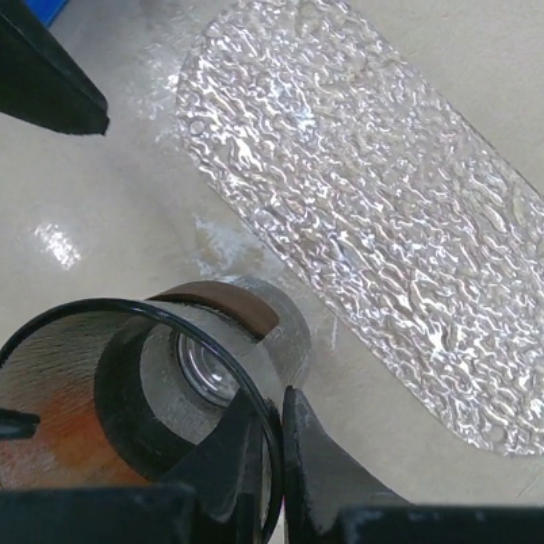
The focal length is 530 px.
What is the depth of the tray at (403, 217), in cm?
27.3
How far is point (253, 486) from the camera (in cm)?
8.3
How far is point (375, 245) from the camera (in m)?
0.281
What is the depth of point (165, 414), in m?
0.201
